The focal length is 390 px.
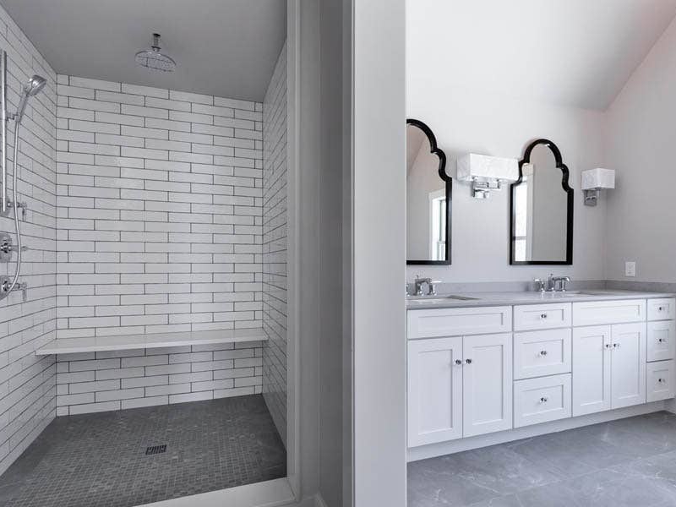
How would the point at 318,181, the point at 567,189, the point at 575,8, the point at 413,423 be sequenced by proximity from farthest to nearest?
the point at 567,189 → the point at 575,8 → the point at 413,423 → the point at 318,181

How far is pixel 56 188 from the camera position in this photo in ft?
9.03

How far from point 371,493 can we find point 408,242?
1.90m

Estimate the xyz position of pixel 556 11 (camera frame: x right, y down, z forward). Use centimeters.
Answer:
(153, -170, 279)

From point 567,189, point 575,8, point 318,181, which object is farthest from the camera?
point 567,189

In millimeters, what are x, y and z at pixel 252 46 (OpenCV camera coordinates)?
(-530, -1276, 2426)

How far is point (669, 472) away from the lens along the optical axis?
2.16m

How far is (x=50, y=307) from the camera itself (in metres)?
2.66

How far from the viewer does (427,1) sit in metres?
2.61

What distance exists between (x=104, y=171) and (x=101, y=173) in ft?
0.07

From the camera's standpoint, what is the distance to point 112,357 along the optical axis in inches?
112

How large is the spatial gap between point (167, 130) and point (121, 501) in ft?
7.97

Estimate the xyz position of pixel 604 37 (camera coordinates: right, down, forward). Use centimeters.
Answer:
(202, -164, 303)

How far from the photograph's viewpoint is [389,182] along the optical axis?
1330 millimetres

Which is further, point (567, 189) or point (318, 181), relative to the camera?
point (567, 189)

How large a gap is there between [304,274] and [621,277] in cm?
305

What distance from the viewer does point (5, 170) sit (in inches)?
79.6

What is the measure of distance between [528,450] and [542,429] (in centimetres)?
30

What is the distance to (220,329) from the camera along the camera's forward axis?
3125 mm

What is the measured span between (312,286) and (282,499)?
38.2 inches

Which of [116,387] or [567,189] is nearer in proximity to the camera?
[116,387]

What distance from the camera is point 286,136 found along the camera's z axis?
2.25 meters

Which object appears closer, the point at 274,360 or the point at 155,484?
the point at 155,484
